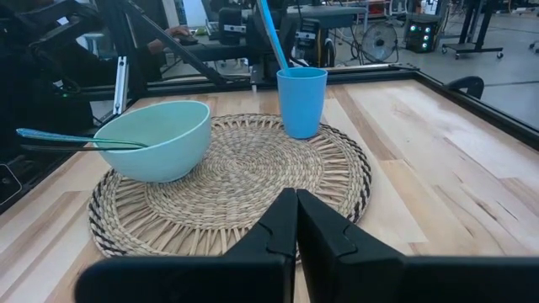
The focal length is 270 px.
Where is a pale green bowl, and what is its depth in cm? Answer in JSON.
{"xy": [169, 125], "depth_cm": 43.0}
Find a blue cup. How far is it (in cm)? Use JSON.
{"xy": [301, 85], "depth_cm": 40.3}
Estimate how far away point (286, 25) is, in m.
0.486
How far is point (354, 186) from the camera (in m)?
0.341
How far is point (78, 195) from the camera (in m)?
0.368
